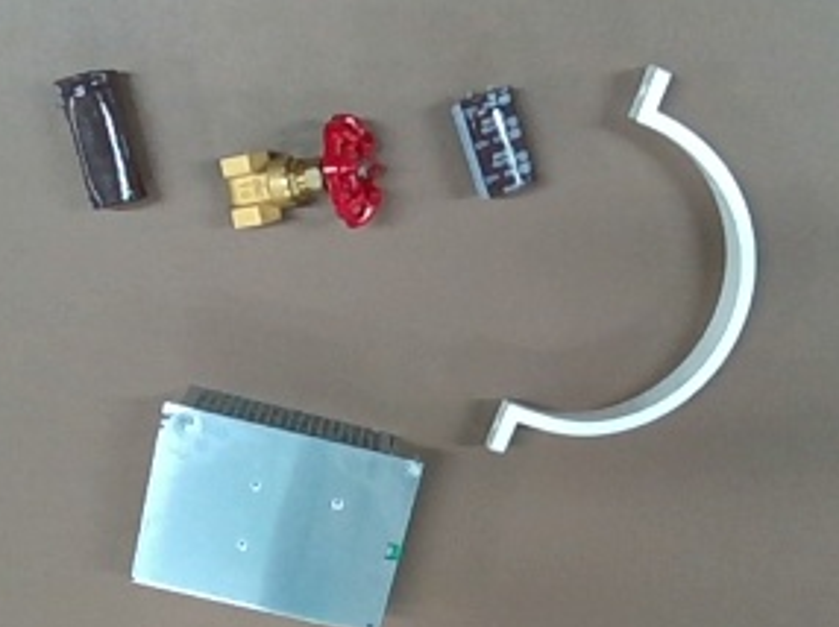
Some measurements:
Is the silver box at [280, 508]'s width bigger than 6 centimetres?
Yes.
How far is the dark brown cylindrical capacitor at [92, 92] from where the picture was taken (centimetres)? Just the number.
52.5
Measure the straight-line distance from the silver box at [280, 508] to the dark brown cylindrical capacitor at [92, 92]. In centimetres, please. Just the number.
21.6
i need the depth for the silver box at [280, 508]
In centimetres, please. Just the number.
56.5
